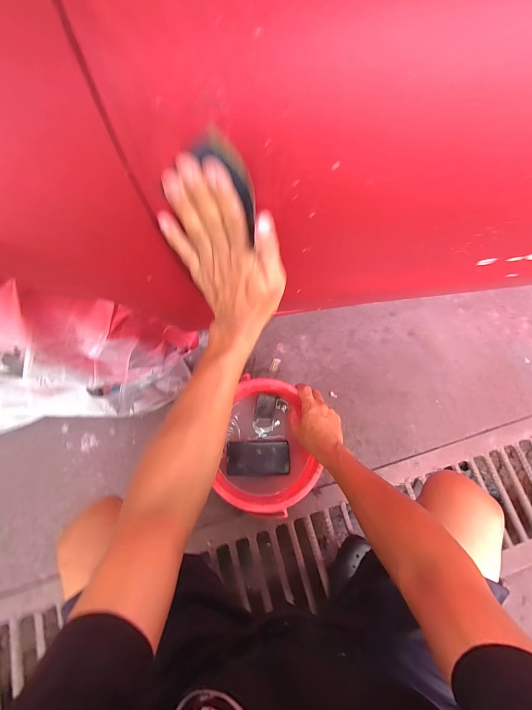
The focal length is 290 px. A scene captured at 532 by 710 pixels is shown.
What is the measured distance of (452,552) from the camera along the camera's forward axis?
0.29 meters

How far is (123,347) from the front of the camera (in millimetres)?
550

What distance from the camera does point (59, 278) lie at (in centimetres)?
41.6

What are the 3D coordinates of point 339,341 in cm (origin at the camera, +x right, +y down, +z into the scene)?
(22.6, -4.3, 88.9)

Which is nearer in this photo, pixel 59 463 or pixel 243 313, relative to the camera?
pixel 243 313

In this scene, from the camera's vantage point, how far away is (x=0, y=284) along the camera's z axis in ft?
1.14

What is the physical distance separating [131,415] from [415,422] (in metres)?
0.78

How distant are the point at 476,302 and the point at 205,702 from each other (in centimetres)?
113.2

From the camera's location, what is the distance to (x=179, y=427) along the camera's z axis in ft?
1.01

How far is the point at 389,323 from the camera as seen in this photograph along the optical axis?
0.91m

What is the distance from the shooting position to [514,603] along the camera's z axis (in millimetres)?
711

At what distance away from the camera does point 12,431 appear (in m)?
0.74

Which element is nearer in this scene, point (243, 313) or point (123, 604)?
point (123, 604)

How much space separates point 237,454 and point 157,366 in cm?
26.6

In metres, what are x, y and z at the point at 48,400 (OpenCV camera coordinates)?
(-0.530, 0.111, 0.706)

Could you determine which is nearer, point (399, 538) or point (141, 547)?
point (141, 547)

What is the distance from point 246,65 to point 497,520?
599 mm

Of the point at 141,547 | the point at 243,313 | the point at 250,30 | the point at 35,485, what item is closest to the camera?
the point at 250,30

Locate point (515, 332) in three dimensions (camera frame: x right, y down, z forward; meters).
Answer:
(0.800, -0.071, 0.931)

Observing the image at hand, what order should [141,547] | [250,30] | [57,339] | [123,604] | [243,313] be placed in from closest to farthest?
[250,30] < [123,604] < [141,547] < [243,313] < [57,339]

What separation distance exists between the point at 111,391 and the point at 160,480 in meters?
0.50

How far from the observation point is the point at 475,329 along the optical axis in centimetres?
92.6

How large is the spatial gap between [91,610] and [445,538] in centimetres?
32.8
